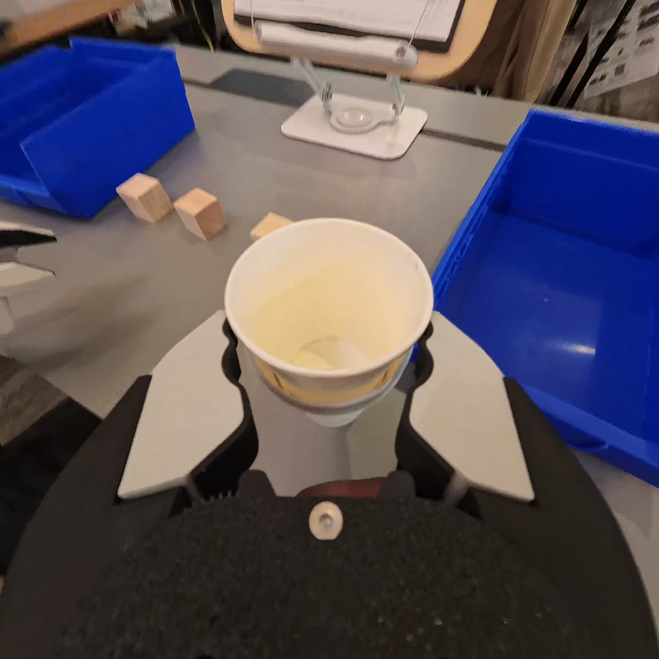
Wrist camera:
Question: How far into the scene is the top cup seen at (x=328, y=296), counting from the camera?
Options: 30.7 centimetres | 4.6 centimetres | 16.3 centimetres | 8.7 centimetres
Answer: 16.3 centimetres

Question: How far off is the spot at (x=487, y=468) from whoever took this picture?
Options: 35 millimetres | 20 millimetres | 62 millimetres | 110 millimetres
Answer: 62 millimetres

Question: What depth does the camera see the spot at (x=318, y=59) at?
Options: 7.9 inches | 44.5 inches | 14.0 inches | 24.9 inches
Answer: 14.0 inches

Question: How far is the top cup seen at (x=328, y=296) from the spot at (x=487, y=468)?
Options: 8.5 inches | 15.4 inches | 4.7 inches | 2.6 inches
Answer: 4.7 inches

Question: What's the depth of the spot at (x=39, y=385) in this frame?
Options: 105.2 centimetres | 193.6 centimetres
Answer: 105.2 centimetres

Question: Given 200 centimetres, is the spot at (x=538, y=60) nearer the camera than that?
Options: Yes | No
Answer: Yes

